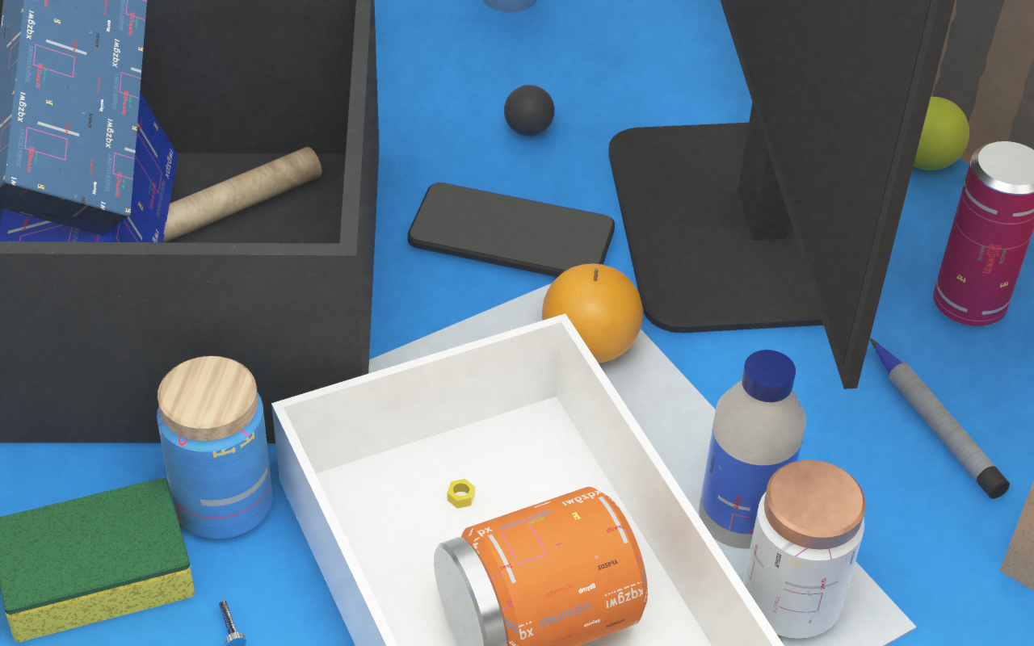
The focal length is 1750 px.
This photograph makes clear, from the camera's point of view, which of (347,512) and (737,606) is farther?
(347,512)

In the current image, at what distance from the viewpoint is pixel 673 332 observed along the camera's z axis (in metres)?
1.233

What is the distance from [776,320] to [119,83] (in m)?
0.478

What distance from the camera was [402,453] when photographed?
1.143 metres

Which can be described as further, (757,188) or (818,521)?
(757,188)

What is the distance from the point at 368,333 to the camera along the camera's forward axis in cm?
119.6

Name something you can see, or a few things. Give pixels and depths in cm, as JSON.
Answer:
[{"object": "sponge", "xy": [92, 560], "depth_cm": 103.9}, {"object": "phone", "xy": [509, 230], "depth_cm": 128.9}]

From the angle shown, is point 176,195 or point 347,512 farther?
point 176,195

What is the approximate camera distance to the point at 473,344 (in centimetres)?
111.4

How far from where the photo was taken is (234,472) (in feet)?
3.445

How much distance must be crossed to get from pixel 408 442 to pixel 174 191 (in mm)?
306

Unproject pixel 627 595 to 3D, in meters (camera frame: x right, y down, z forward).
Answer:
(0.063, 0.155, 0.998)

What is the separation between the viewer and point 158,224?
1232 millimetres

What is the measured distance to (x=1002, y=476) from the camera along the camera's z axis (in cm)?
113.3

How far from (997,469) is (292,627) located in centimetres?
46.3

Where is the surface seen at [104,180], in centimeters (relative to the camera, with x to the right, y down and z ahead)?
(-26.4, -9.1, 112.2)

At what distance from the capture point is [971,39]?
136.3 centimetres

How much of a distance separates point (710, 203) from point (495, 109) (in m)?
0.202
